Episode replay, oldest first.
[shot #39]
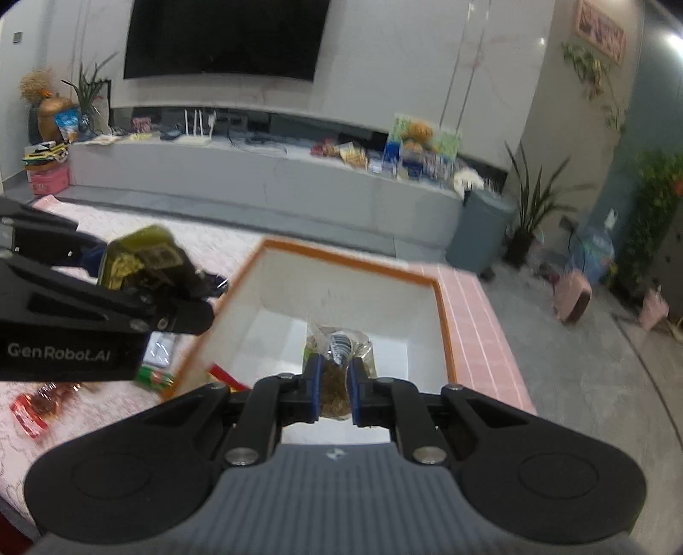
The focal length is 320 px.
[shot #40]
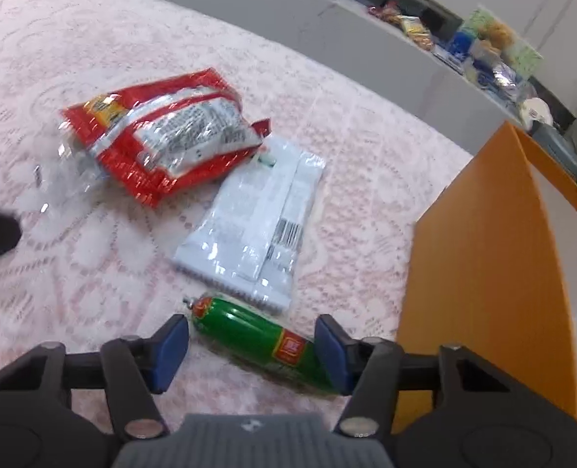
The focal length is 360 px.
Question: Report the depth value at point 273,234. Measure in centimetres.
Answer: 20.1

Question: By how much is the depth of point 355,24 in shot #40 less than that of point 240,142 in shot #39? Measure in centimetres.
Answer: 32.5

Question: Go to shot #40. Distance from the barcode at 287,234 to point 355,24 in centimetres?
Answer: 127.1

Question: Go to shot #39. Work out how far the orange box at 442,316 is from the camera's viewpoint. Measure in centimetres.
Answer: 31.4

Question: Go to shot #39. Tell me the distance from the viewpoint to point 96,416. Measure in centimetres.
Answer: 24.6

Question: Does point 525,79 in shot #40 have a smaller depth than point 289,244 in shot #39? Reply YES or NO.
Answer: NO.

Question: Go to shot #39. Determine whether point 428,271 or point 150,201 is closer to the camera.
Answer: point 428,271

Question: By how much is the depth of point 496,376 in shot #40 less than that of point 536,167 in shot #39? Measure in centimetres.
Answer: 146.0

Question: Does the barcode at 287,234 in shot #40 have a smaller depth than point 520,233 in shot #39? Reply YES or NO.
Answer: YES.

